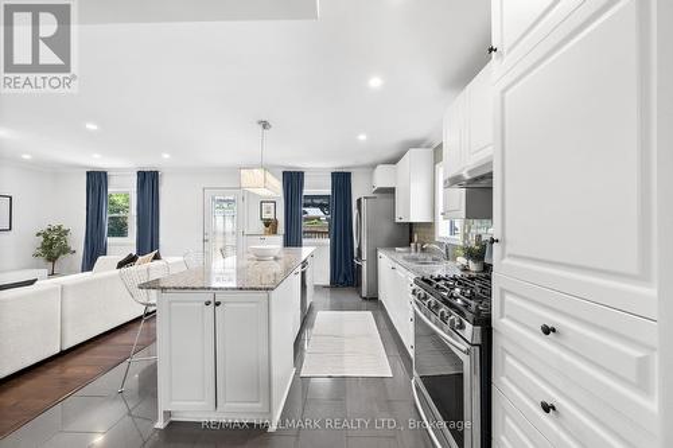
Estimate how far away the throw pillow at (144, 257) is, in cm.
396.9
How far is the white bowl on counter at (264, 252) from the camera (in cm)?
338.7
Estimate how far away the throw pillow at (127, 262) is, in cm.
361.7
